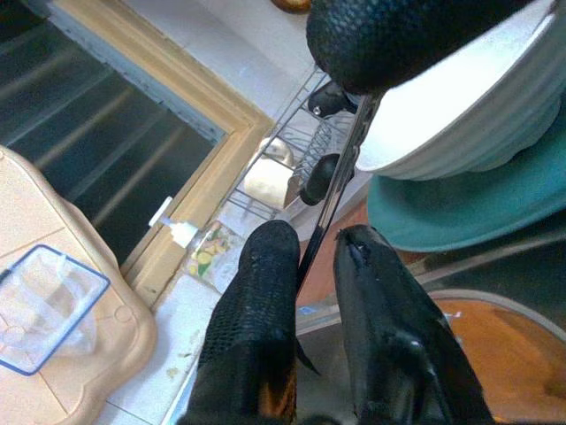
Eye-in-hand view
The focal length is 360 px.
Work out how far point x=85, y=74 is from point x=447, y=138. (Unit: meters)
roughly 0.740 meters
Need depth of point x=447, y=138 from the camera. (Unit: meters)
roughly 0.185 meters
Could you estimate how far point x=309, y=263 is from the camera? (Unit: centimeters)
roughly 9.0 centimeters
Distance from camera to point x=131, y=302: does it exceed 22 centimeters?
yes
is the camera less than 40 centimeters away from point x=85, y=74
no
